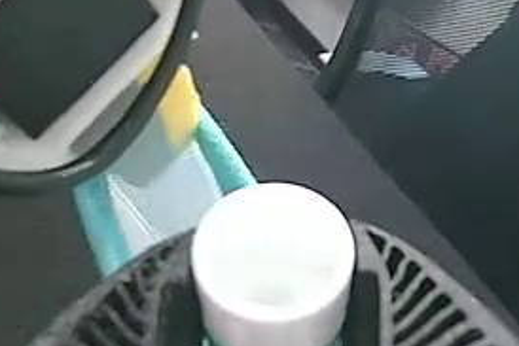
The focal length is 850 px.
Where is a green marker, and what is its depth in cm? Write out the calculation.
Position in the image: (273, 246)
Endpoints: (207, 335), (338, 335)
Apparent size = 338 - 207 = 131 px
Real size ≈ 1.8 cm
Distance from the camera = focal length × real size / apparent size = 850 × 1.8 / 131 = 11.7 cm
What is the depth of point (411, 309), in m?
0.109
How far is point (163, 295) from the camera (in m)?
0.113
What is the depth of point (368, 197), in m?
0.526
